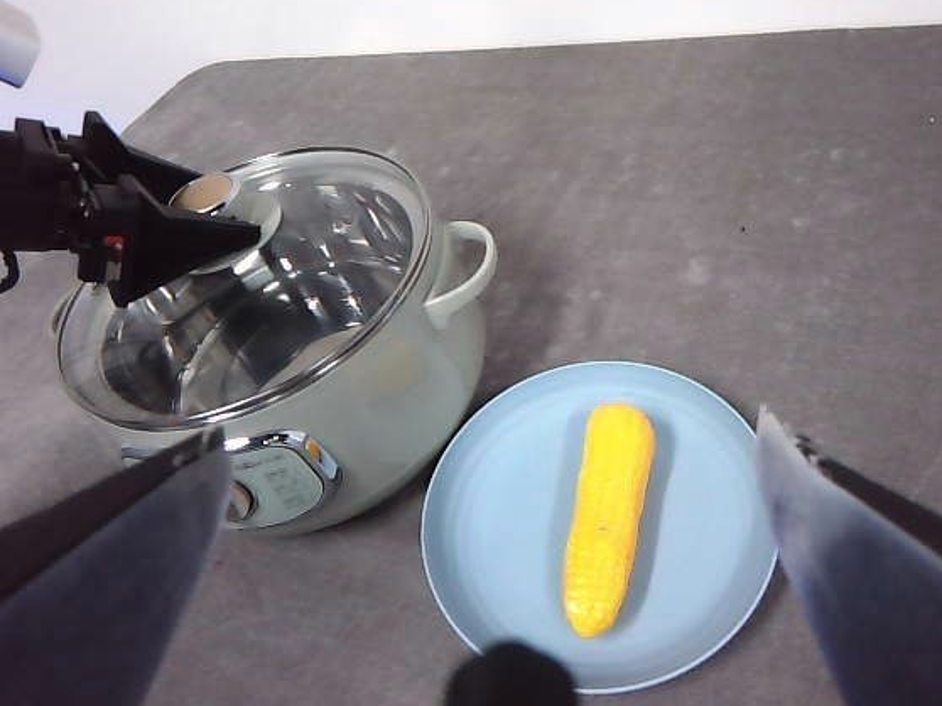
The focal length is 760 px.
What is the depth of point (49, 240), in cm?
39.3
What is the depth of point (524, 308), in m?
0.58
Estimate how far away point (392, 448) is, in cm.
43.8
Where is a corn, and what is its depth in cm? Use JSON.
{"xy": [608, 514], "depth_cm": 40.2}
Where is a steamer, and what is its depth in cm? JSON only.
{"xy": [404, 355], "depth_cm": 42.1}
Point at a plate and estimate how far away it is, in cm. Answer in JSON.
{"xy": [487, 524], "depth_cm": 45.0}
